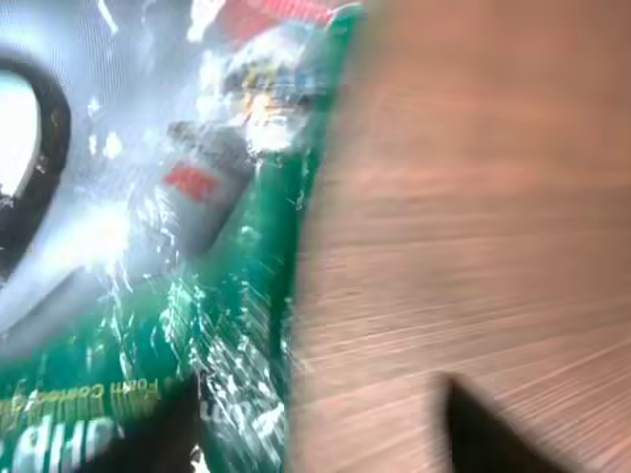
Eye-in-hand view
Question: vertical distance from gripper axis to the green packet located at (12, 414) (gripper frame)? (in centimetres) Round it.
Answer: 2 centimeters down.

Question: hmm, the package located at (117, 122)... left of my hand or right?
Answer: From what I can see, left.

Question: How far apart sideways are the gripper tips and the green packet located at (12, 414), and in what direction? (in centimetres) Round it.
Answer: Approximately 8 centimeters to the left.

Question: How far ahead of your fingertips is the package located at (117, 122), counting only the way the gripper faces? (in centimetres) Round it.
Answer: 4 centimeters in the pointing direction.

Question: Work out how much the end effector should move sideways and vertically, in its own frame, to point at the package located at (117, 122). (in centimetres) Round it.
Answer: Move 5 centimeters to the left and 5 centimeters up.

